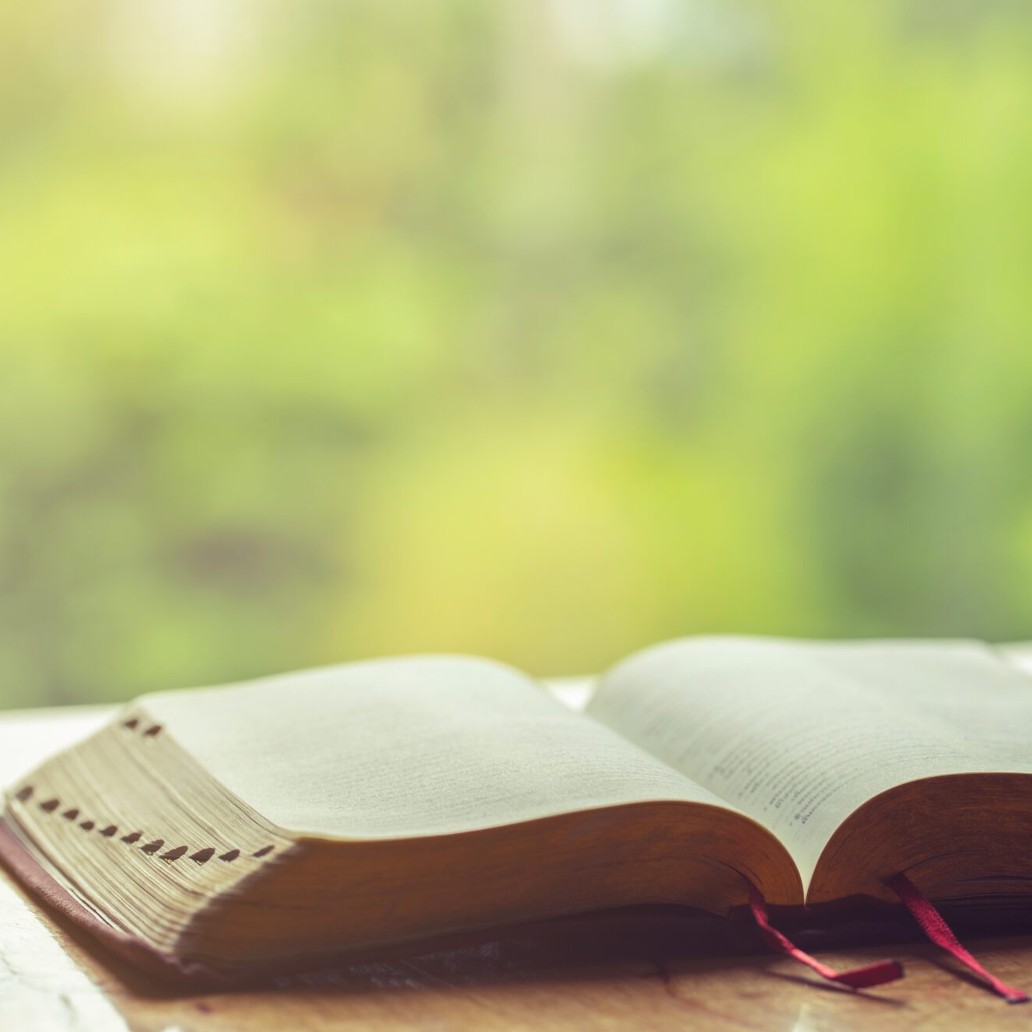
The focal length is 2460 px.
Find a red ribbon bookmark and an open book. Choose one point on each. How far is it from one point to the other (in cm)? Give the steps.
Red ribbon bookmark: pixel (816, 967), depth ~ 45.2 cm
Open book: pixel (641, 804), depth ~ 45.2 cm
Gap across the image ~ 4.4 cm
Depth gap = 45.2 - 45.2 = 0.0 cm
Total distance = sqrt(gap across the image**2 + depth gap**2) = sqrt(4.4**2 + 0.0**2) = 4.4 cm
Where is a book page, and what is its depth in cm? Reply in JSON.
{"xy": [864, 723], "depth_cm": 50.8}
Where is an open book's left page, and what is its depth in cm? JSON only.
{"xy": [407, 746], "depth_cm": 49.2}
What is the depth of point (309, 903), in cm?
44.0
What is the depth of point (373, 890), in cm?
44.2
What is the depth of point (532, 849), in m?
0.449
